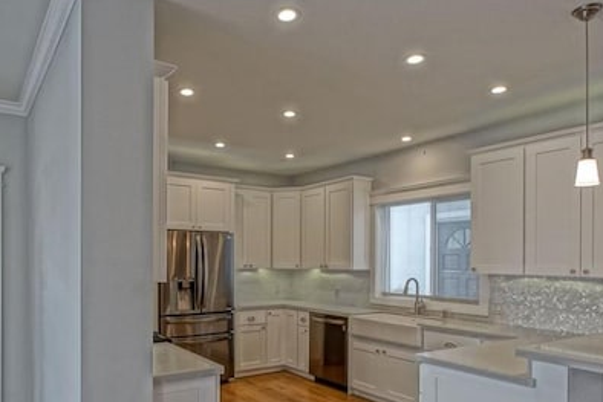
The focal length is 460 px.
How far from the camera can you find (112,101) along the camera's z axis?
2030 millimetres

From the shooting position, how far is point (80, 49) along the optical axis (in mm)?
1965

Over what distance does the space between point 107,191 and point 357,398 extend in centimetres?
398

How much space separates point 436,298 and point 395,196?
4.08 ft

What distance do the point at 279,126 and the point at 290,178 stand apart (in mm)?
2728

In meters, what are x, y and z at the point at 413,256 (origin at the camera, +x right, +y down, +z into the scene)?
(1.26, 0.66, 5.54)

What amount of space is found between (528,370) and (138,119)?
230 centimetres

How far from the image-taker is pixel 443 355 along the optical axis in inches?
111

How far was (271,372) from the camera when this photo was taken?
587cm

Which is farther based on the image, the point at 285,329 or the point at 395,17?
the point at 285,329

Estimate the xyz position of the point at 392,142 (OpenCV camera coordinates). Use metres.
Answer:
(0.95, -0.62, 5.30)

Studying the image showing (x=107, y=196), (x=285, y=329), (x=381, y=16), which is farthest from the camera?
(x=285, y=329)

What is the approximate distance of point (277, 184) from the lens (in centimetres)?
711

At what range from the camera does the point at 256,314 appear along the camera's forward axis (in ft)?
19.0

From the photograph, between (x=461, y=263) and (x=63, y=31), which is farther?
(x=461, y=263)

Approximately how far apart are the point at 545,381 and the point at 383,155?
3.73 m

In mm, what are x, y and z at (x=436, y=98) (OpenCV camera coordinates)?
(1028, -790, 3905)

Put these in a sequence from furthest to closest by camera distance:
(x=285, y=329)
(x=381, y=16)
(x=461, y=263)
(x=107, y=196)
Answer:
(x=285, y=329)
(x=461, y=263)
(x=381, y=16)
(x=107, y=196)

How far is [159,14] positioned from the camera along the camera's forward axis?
238cm

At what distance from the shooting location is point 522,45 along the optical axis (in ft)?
9.86

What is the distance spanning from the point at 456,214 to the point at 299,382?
2.65 m

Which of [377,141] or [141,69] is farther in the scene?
[377,141]

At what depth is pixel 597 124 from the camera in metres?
3.83
